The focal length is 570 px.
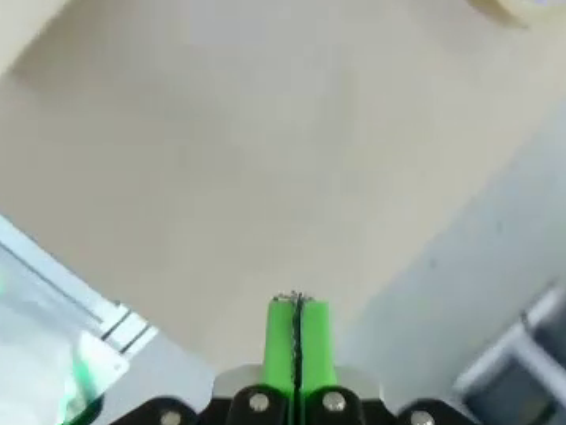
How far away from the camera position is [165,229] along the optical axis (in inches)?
18.30

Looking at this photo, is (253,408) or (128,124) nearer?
(253,408)

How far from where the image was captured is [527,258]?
1.676 m

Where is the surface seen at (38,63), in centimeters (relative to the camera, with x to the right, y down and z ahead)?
(-18.1, -10.9, 38.9)

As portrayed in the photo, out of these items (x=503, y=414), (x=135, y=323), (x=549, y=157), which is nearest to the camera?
(x=135, y=323)

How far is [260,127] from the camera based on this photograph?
45.4 cm

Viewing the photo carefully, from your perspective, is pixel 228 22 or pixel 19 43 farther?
pixel 228 22

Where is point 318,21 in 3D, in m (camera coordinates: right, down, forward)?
(0.029, -0.150, 0.434)

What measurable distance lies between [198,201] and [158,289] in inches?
3.42

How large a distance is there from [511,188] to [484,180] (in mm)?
1132

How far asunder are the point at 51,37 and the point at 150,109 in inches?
3.74

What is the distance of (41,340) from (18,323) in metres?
0.032

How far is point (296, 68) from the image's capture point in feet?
1.456

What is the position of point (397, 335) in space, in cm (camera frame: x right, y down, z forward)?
(33.3, 35.9, 162.1)

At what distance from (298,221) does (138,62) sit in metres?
0.190

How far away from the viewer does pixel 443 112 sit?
1.621ft

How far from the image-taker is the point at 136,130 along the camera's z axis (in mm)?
429

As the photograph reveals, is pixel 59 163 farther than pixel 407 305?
No

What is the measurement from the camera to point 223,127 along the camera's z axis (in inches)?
17.58

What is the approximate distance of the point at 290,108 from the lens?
45.5 centimetres

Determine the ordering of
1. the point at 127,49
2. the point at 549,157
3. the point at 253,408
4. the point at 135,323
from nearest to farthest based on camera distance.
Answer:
the point at 253,408
the point at 127,49
the point at 135,323
the point at 549,157

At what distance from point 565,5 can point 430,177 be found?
0.201m

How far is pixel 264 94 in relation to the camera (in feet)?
1.460
